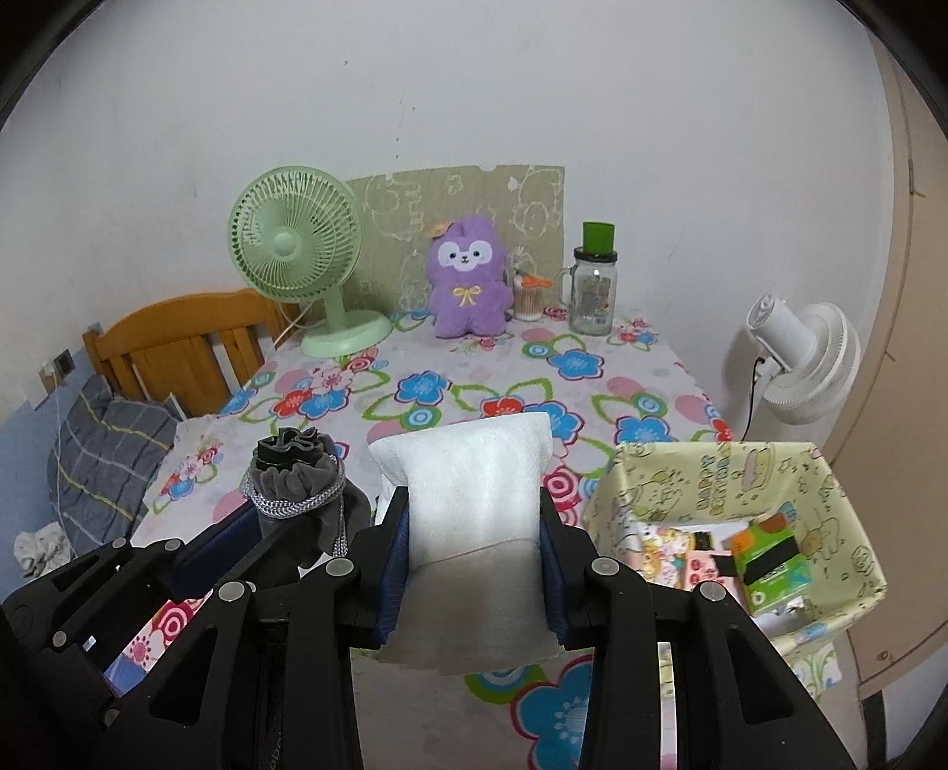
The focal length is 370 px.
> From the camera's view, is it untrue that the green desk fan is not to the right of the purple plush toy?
No
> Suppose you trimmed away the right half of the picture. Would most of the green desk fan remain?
Yes
